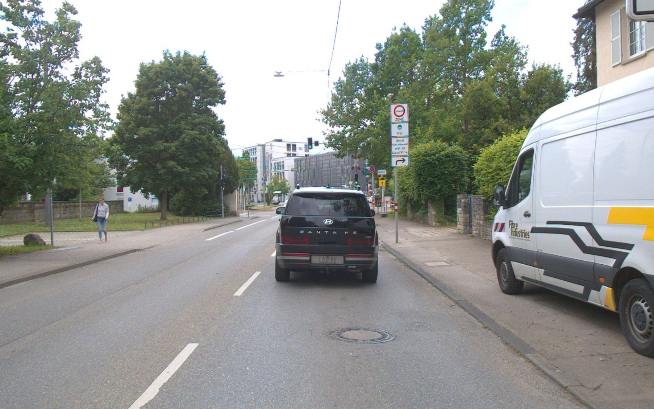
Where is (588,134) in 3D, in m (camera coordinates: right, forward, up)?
(2.92, 6.51, 0.75)

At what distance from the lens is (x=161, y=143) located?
1533 inches

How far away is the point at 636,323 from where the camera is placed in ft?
18.5

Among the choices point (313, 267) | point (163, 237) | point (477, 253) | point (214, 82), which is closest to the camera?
point (313, 267)

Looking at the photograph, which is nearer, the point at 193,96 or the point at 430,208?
the point at 430,208

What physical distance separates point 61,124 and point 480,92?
23497mm

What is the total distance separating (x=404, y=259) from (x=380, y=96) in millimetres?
33210

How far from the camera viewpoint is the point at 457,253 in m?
15.1

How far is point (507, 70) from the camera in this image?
33.5 meters

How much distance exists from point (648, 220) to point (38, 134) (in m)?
16.1

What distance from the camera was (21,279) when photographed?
41.1 feet

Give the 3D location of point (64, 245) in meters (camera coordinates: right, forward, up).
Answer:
(-10.06, 22.49, -1.49)

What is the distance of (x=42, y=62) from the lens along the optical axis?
1792cm

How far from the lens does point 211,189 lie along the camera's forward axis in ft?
174

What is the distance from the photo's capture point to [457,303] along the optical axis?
8699mm

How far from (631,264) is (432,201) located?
22434 millimetres

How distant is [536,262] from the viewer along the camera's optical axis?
7831 millimetres

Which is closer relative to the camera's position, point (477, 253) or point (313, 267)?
point (313, 267)

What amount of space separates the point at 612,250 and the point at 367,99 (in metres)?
38.0

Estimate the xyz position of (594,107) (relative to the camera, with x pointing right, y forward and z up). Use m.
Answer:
(2.94, 6.41, 1.01)

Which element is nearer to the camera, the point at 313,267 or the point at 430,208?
the point at 313,267

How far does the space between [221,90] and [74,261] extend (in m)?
26.6

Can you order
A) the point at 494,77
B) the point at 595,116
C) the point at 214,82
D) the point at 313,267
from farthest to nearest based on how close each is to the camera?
the point at 214,82, the point at 494,77, the point at 313,267, the point at 595,116
